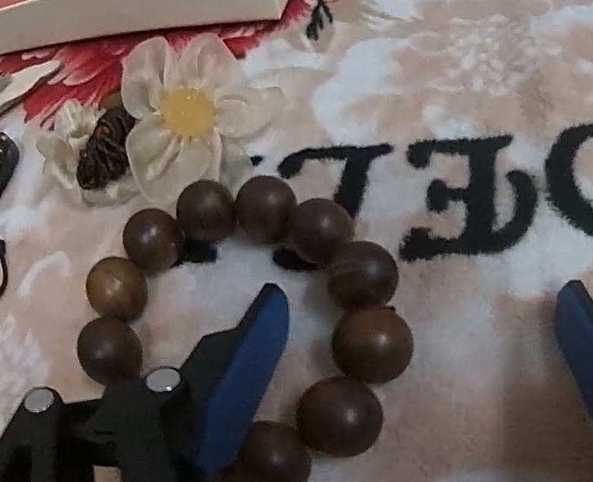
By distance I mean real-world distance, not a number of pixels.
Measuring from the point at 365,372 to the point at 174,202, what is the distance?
0.08 meters

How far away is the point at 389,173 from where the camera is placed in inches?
5.88

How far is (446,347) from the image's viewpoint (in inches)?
4.40

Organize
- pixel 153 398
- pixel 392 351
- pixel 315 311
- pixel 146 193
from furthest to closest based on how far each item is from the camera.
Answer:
pixel 146 193, pixel 315 311, pixel 392 351, pixel 153 398

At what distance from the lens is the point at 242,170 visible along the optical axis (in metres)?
0.16

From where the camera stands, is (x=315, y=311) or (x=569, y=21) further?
(x=569, y=21)

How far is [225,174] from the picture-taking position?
0.16 m

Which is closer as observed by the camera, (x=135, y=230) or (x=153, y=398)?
(x=153, y=398)

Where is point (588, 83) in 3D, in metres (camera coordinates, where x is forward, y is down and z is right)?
(0.145, -0.059, 0.111)

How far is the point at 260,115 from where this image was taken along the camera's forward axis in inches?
6.59

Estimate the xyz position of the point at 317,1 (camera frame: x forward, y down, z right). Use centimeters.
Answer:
(22.1, -12.4, 0.6)

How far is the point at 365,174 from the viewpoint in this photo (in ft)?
0.49

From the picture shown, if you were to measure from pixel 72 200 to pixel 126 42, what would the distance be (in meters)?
0.11

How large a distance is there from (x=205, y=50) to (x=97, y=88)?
0.269 ft

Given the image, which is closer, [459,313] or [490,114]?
[459,313]

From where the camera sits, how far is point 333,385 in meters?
0.10

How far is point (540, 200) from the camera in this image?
127 mm

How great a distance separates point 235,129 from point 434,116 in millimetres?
73

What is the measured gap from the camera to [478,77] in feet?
0.54

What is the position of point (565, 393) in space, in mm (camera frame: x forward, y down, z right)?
(96, 40, 62)

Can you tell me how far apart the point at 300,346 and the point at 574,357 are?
0.225ft

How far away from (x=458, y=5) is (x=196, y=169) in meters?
0.15

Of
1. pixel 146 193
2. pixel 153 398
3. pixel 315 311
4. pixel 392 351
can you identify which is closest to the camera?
pixel 153 398
